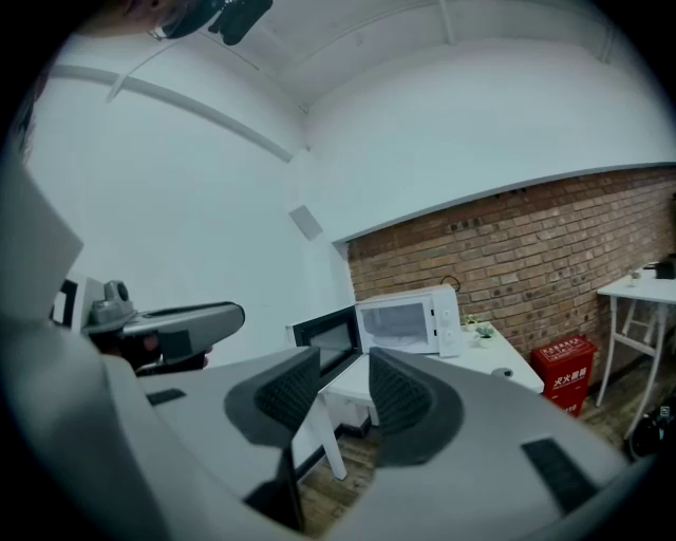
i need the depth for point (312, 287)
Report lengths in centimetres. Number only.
103
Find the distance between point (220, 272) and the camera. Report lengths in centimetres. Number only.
59
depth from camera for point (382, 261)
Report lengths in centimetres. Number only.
103
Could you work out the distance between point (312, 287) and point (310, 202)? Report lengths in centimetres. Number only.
57
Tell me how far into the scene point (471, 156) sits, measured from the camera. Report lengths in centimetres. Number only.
57
